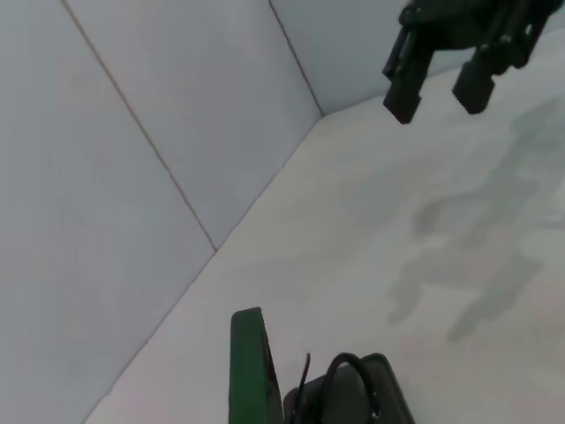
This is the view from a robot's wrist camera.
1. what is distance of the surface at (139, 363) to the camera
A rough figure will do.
Roughly 44 cm.
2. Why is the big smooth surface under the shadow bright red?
It isn't red; the surface under the shadow is a pale, whitish colour.
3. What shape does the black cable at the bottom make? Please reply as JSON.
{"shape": "curved arch"}
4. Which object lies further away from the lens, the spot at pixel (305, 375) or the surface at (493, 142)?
The surface at (493, 142).
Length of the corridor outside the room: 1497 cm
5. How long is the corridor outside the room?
The corridor outside the room is 1497 cm long.
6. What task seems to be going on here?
No clear task can be made out, as the view shows only dark equipment over a mostly bare pale surface.
